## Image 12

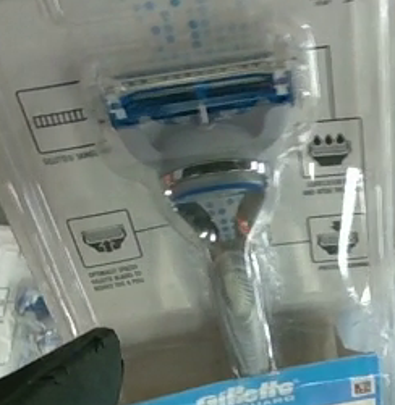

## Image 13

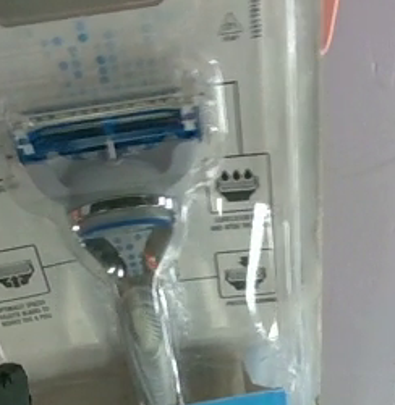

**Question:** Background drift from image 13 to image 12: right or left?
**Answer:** Right.

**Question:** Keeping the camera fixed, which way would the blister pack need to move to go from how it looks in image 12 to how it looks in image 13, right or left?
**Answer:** Left.

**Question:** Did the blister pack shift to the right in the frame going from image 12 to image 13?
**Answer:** No.

